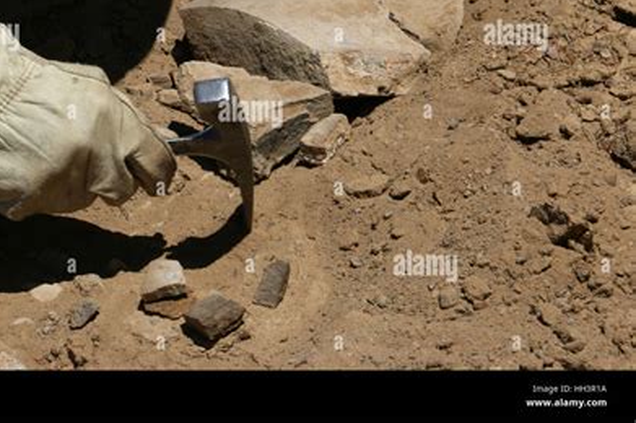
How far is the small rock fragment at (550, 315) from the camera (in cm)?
291.2
